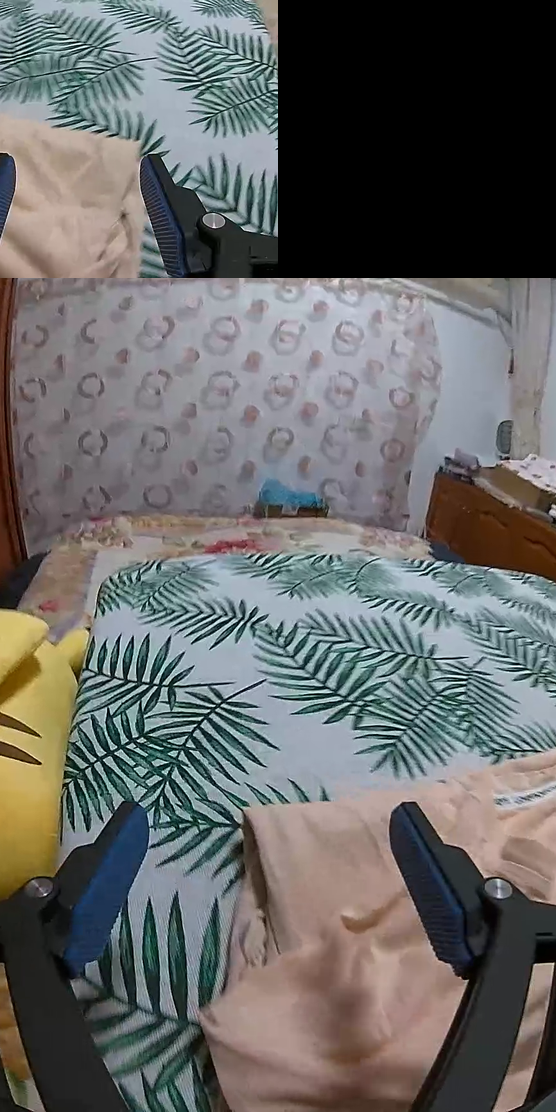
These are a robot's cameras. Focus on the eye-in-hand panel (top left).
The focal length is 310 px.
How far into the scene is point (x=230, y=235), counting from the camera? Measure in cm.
8.2 centimetres
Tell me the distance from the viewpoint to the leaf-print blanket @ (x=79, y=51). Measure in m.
0.391 metres
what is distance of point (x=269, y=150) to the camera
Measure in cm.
30.6 centimetres
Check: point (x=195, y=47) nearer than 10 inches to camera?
No
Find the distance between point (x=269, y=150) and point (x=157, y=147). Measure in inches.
4.6 inches
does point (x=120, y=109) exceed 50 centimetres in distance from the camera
No
